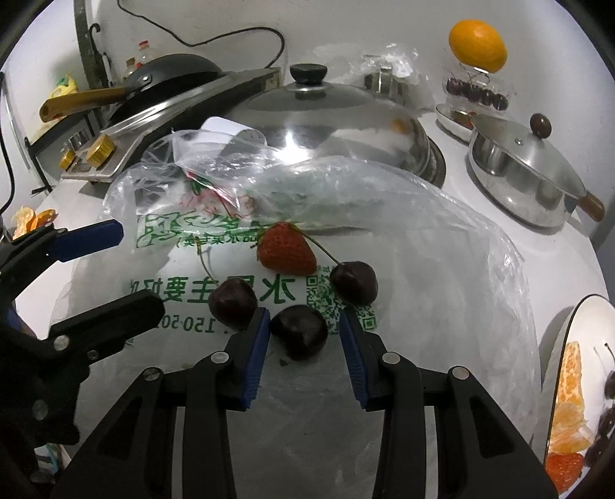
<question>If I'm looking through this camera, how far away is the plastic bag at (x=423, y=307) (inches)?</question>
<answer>Somewhere near 5 inches.</answer>
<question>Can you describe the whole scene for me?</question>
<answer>A cluttered white counter holds a clear plastic bag with green printing, and some dark cherries and a strawberry rest on it. Behind it are a large lidded pan, a dark pan on a stove, a steel pot with a glass lid and an orange fruit sitting up high. A plate with orange segments is at the right edge, and a black gripper reaches in from the front.</answer>
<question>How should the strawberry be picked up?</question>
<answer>Gently, with a light squeeze.</answer>
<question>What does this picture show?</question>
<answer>A black gripper with blue-tipped fingers reaches toward dark cherries and a strawberry on a clear plastic bag, with cookware on the white counter behind.</answer>
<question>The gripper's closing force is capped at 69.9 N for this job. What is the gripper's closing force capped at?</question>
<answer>The closing force is capped at 69.9 N.</answer>
